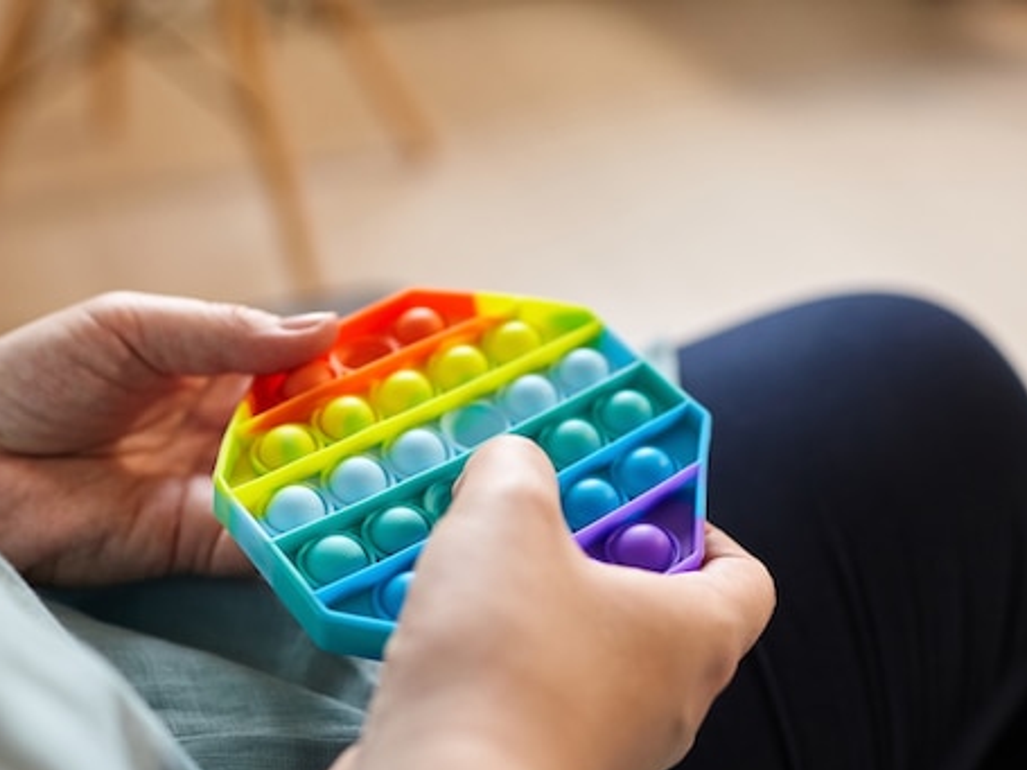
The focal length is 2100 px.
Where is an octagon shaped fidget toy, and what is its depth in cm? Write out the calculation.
Pixel: (418, 430)
Opposite edges: (215, 493), (698, 407)
Size in pixels = √((698 - 215)² + (493 - 407)²) = 491 px
True size ≈ 12.3 cm
Depth = focal length × true size / size in pixels = 2100 × 12.3 / 491 = 52.6 cm
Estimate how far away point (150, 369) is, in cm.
56.1
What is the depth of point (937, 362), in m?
0.620
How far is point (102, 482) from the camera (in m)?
0.574
